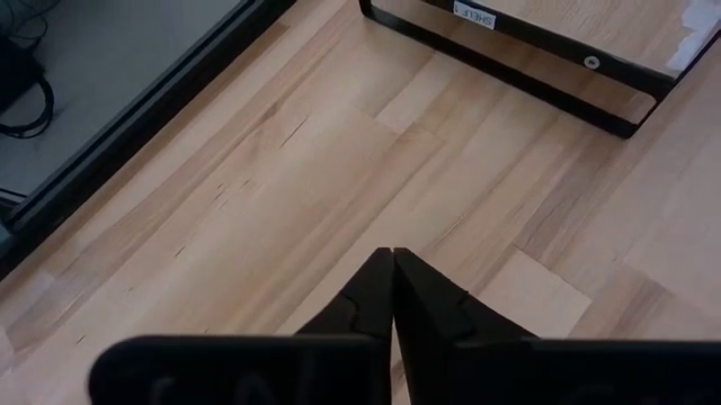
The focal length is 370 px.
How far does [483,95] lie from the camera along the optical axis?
0.777ft

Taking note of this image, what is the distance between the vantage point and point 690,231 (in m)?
0.181

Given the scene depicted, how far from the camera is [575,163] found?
0.207 meters

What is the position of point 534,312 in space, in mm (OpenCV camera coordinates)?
(85, 53, 181)

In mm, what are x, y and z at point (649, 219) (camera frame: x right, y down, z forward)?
(148, 7, 187)

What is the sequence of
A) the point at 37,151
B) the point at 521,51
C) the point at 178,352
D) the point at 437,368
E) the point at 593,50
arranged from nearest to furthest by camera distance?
the point at 178,352, the point at 437,368, the point at 593,50, the point at 521,51, the point at 37,151

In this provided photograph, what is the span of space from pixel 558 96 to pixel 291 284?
0.198 m

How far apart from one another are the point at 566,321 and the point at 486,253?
49 mm

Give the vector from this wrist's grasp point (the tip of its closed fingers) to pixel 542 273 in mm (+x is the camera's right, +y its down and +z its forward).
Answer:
(82, 16, 78)

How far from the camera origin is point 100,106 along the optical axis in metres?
1.077

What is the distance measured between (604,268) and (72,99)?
1430 millimetres

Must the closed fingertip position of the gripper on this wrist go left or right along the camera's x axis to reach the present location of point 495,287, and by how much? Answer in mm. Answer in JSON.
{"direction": "right", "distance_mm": 58}

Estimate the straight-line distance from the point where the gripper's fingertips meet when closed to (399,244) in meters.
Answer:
0.100

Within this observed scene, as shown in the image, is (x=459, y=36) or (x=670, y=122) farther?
(x=459, y=36)

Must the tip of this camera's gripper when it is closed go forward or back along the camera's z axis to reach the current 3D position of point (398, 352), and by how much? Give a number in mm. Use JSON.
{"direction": "forward", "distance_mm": 75}

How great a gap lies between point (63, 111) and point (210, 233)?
4.035ft

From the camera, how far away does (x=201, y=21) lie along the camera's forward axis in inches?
43.93

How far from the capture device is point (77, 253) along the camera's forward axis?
0.253 metres

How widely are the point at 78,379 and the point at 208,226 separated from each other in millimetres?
117

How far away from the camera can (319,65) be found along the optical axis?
275mm

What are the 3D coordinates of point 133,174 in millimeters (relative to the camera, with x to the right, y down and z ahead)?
(-172, -24, 271)

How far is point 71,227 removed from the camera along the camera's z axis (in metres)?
0.263

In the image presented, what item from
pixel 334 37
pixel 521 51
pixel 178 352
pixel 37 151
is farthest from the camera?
pixel 37 151

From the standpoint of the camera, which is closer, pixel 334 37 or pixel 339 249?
pixel 339 249

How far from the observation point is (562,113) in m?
0.221

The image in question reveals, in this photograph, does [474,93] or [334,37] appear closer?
[474,93]

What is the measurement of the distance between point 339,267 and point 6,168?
1.337 metres
